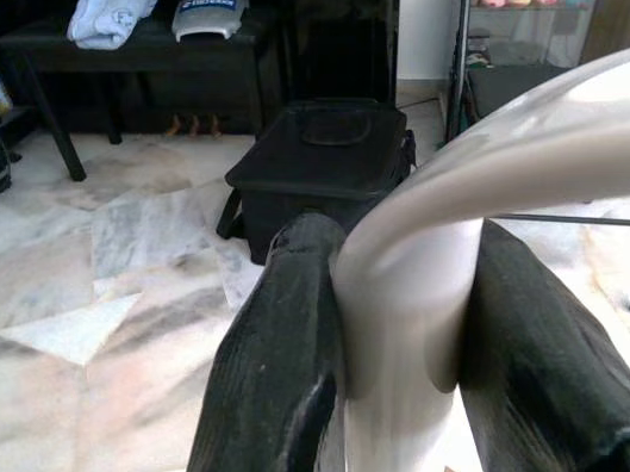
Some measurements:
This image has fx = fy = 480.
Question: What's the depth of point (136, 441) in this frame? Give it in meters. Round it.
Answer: 0.82 meters.

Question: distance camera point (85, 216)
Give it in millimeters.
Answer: 1317 millimeters.

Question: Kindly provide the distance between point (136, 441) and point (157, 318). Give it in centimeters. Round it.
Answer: 26 centimeters.

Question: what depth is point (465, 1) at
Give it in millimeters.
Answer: 918 millimeters.

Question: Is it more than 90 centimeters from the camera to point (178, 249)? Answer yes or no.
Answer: Yes.

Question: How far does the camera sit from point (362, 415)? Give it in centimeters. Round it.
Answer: 8 centimeters.

